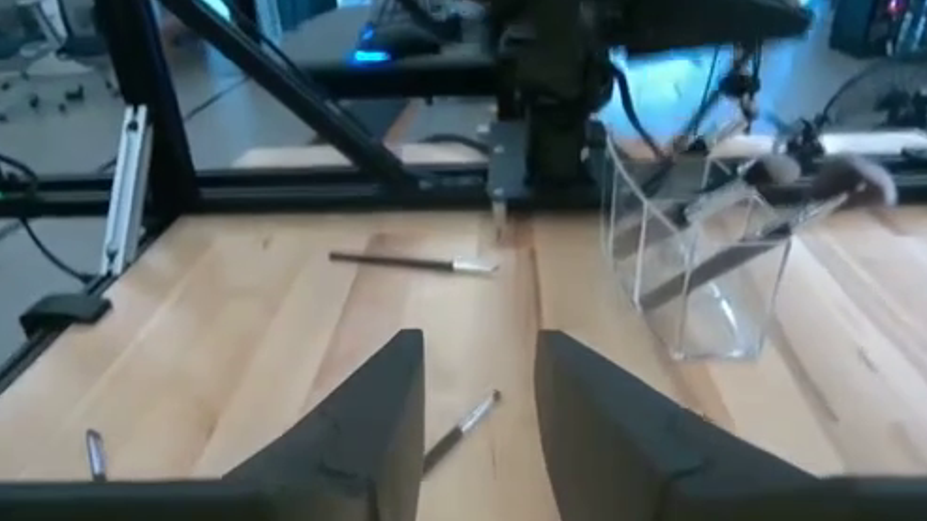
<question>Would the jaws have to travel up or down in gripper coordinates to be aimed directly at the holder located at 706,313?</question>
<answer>down</answer>
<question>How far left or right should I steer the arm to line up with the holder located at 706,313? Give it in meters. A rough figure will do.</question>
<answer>right: 0.17</answer>
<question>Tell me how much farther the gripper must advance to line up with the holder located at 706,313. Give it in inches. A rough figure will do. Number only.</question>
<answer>10</answer>
